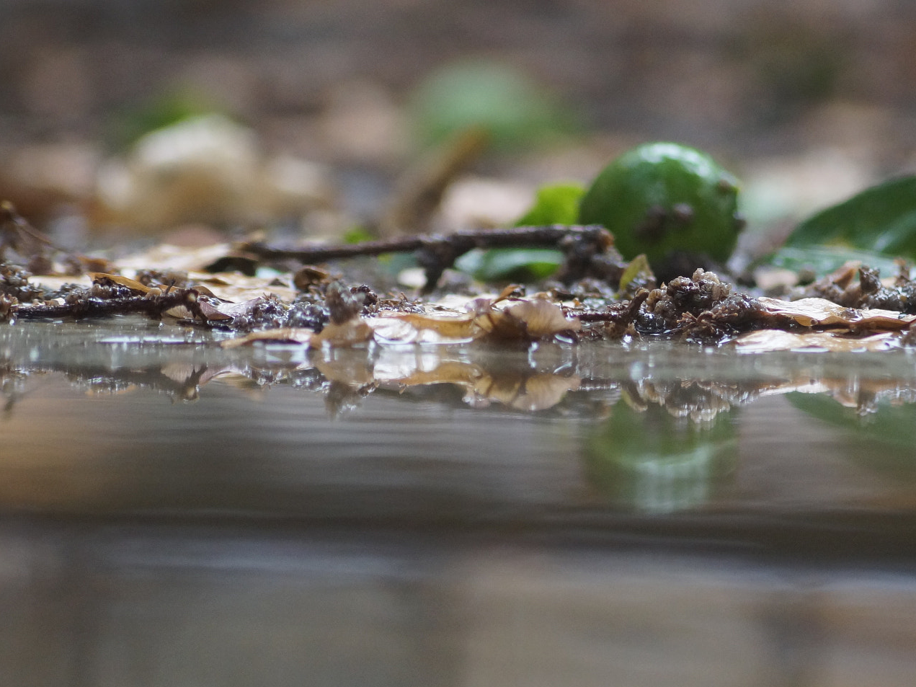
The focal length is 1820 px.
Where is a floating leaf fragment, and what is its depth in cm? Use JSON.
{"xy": [812, 342], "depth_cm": 25.6}
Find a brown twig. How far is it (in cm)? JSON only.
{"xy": [453, 248], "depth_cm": 30.7}
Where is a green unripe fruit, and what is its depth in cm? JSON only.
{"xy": [666, 207], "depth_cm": 31.5}
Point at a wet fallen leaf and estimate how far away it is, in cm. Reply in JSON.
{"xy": [836, 314], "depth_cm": 26.9}
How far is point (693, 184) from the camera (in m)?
0.317
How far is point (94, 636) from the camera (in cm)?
16.2
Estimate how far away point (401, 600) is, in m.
0.162
